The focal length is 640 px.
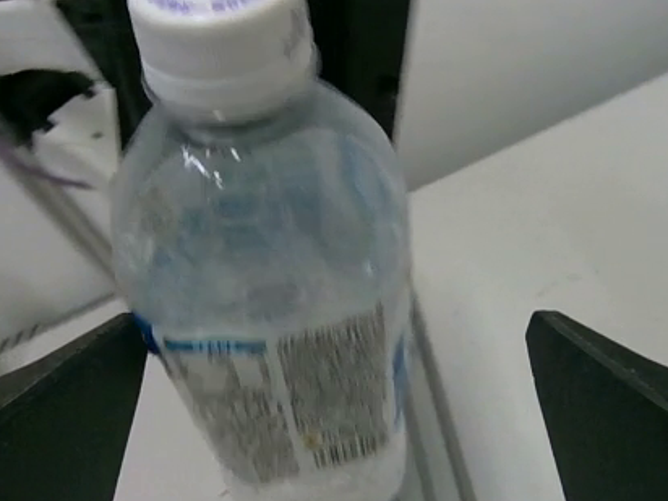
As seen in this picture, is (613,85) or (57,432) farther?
(613,85)

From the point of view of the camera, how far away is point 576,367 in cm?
11.9

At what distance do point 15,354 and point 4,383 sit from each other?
1.00 meters

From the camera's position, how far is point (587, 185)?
0.68 m

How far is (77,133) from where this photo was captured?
51.5cm

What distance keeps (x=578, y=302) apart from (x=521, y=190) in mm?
194

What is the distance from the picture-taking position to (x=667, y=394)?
0.09 meters

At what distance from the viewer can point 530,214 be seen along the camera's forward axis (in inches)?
27.05

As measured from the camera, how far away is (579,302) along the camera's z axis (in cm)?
56.7

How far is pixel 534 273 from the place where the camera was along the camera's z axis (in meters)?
0.62

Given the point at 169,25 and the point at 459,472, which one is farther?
the point at 459,472

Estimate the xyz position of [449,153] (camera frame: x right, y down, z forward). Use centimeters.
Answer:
(16.6, -14.0, 90.9)

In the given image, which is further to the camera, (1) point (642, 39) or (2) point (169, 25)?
(1) point (642, 39)

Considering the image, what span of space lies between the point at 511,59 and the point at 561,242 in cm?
32.3

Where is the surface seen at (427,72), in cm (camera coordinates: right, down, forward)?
(12.5, -23.9, 84.5)

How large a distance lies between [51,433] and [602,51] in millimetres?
896

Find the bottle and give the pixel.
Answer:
(265, 289)

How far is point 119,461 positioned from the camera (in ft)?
0.43
